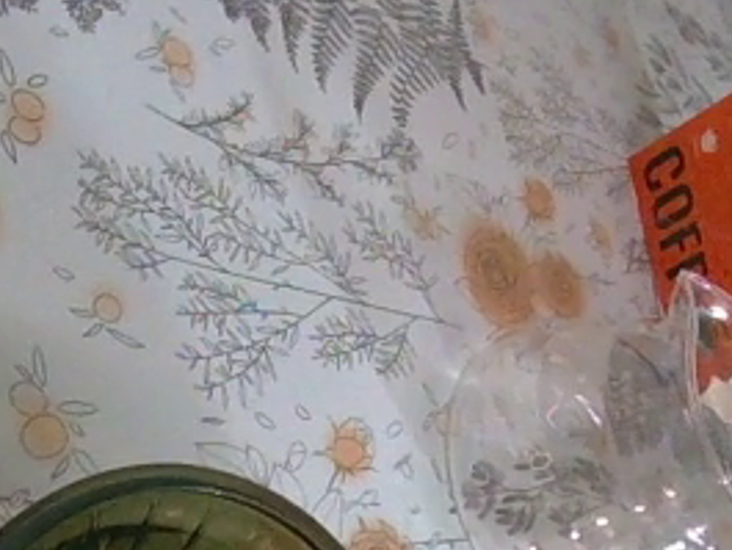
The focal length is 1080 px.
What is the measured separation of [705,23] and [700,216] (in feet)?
0.736

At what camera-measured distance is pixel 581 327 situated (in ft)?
1.499

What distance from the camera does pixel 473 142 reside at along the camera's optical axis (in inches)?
17.61

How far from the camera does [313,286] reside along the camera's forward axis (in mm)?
351

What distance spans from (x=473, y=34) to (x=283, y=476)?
24.0cm

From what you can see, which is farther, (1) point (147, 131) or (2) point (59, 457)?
(1) point (147, 131)

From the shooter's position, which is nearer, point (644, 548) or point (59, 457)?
point (59, 457)

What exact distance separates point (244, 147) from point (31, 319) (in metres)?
0.104

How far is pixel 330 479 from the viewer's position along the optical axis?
325mm

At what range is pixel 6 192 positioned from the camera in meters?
0.284

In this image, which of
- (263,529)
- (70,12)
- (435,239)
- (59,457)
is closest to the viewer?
(263,529)

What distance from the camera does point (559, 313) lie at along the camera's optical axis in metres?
0.449

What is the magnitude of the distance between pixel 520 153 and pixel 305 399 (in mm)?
186

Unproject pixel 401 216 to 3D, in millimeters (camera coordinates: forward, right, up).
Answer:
(396, 13, 20)

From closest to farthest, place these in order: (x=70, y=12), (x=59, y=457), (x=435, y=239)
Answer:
(x=59, y=457) → (x=70, y=12) → (x=435, y=239)

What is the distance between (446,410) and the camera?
14.72 inches

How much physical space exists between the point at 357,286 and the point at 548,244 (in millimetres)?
125

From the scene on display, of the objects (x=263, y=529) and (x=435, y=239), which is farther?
(x=435, y=239)

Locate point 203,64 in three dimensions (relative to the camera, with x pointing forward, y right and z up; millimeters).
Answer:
(353, -52, 65)

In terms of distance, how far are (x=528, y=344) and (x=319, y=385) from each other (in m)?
0.112

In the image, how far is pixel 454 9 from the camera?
1.549 ft

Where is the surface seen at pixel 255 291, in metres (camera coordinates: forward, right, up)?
(0.333, -0.034, -0.006)

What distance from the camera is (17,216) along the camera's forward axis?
28.3 centimetres
